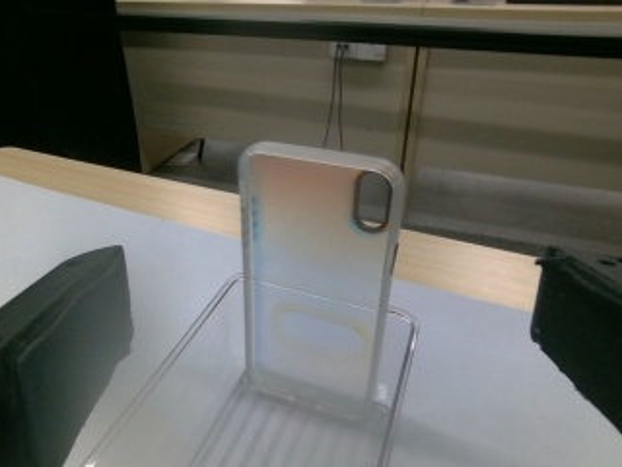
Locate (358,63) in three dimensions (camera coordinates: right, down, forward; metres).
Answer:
(0.146, -0.529, 1.318)

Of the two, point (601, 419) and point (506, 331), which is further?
point (506, 331)

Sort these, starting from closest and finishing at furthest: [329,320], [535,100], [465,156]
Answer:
[329,320], [535,100], [465,156]

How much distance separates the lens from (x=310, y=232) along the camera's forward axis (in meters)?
0.197

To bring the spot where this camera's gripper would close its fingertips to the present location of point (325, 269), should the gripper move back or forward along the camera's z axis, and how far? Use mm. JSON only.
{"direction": "forward", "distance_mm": 92}

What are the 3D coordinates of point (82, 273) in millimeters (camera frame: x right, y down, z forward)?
(-42, 7, 75)

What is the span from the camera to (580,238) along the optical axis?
5.136 feet

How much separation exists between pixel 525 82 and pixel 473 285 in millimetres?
1078

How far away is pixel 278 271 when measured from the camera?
0.703 ft

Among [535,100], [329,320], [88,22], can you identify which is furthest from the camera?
[535,100]

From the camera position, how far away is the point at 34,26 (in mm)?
1016

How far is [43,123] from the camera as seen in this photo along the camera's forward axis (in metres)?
1.108

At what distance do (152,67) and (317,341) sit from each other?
158.7 cm

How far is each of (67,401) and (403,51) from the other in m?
1.361

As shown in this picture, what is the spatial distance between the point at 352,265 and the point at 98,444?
0.550 ft

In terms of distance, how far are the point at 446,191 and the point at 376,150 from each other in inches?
19.85

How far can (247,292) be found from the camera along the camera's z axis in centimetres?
22.4

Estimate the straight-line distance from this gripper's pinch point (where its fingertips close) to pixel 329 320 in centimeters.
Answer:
11.4

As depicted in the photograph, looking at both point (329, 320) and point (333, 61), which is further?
point (333, 61)

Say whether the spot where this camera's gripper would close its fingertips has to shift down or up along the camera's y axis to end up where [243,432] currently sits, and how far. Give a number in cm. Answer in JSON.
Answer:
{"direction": "down", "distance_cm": 10.2}

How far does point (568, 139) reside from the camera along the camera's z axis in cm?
126.7

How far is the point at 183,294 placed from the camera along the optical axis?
0.317 metres

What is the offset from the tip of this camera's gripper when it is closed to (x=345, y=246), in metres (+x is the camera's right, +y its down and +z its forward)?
(0.011, -0.001, 0.082)

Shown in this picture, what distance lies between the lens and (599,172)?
1290mm

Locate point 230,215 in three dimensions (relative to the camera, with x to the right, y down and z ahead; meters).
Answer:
(-0.087, -0.020, 0.452)

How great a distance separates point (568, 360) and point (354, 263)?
11.8 centimetres
